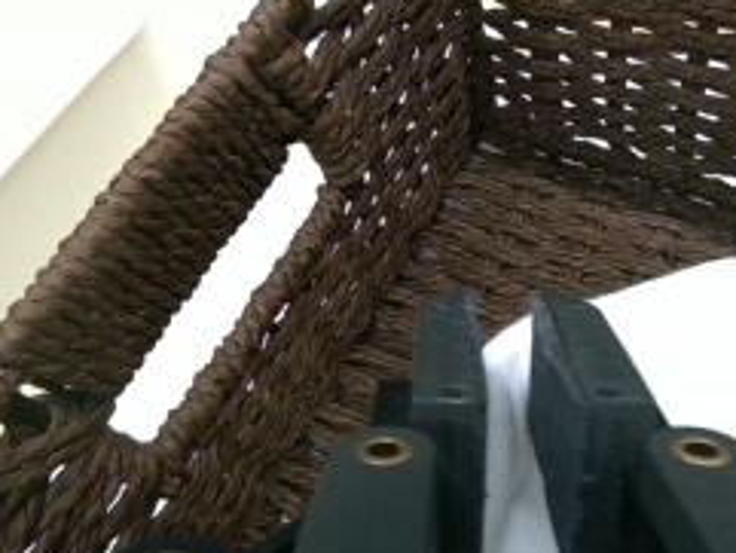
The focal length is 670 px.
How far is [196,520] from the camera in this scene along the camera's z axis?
174mm

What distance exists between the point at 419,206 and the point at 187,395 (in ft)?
0.35

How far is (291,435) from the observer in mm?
206

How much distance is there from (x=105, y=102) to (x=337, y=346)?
0.12 meters

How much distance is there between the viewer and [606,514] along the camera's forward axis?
74 millimetres

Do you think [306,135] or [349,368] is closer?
[306,135]

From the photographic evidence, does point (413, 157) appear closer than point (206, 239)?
No

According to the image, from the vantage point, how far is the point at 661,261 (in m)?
0.22

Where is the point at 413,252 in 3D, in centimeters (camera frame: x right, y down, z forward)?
(1.7, -0.9, 24.3)

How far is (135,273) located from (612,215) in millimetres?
168

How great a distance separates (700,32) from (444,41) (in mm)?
75

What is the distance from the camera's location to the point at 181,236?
0.467ft

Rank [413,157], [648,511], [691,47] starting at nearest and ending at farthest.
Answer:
1. [648,511]
2. [691,47]
3. [413,157]

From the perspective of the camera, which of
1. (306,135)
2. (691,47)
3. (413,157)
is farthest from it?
(413,157)

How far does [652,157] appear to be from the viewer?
0.23 meters

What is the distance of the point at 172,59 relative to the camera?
0.851ft

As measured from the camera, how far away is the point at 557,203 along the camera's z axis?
0.794 ft

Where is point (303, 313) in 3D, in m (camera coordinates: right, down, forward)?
(-0.017, 0.010, 0.187)

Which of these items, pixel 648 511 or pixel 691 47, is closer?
pixel 648 511

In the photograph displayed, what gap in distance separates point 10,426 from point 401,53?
13.3 centimetres

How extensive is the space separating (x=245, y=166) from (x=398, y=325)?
3.79 inches

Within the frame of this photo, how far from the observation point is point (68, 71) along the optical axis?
0.29 meters

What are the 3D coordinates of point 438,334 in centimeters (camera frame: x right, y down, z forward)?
(1.0, 0.8, 9.4)
